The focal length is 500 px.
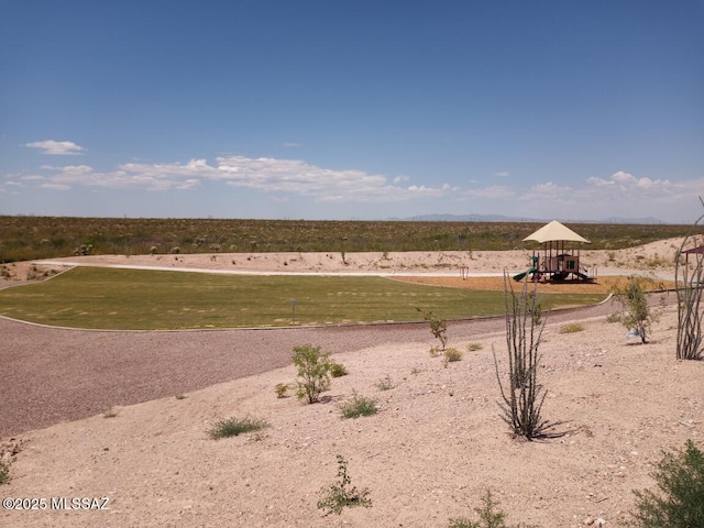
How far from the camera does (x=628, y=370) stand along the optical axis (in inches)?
355

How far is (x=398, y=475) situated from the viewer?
21.6 feet

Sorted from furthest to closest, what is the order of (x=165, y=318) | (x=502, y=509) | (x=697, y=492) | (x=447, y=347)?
(x=165, y=318) > (x=447, y=347) > (x=502, y=509) > (x=697, y=492)

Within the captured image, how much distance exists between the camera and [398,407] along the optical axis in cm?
933

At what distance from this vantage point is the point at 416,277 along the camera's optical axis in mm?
33281

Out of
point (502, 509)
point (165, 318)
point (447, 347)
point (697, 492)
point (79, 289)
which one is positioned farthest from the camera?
point (79, 289)

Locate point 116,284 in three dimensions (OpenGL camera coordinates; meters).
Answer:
(-14.24, -1.23, -30.30)

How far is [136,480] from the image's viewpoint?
753 cm

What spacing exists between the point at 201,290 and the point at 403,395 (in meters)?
19.8

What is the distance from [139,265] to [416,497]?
3771 cm

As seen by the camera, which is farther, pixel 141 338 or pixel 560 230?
pixel 560 230

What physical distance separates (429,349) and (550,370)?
5109mm

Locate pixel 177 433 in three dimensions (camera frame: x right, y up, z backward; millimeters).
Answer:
(-3323, -3239, -9570)

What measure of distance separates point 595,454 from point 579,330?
361 inches

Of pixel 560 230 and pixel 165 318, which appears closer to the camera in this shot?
pixel 165 318

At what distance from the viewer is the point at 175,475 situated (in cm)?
754

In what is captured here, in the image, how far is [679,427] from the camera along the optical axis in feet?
22.2

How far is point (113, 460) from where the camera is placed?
8500mm

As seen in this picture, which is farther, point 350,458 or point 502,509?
point 350,458

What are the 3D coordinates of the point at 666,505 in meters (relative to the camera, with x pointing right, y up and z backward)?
(2.89, -2.22, -4.62)

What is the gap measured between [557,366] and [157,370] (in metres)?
10.4

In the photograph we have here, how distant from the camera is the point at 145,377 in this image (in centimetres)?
1352

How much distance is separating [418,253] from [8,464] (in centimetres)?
3870
